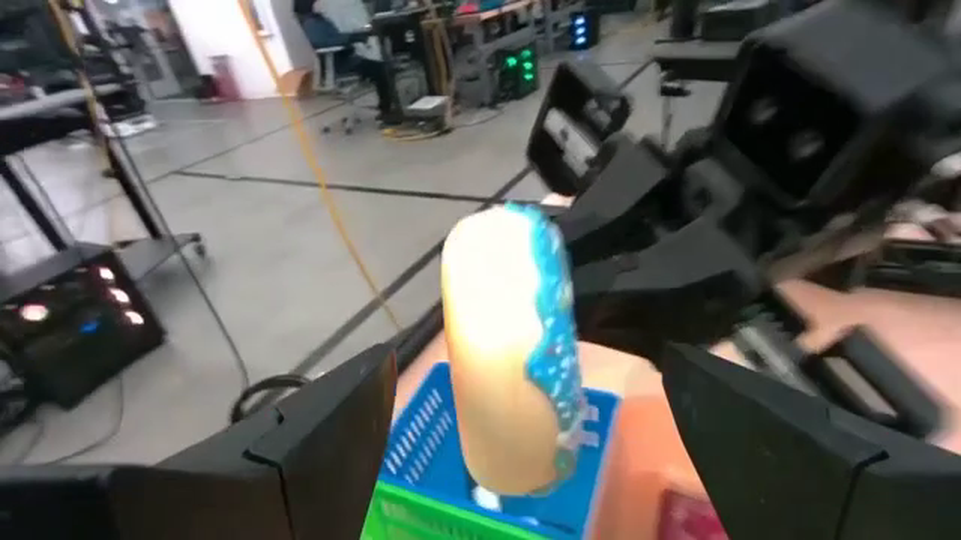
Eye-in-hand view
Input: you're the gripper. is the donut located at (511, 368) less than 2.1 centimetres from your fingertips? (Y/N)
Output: Y
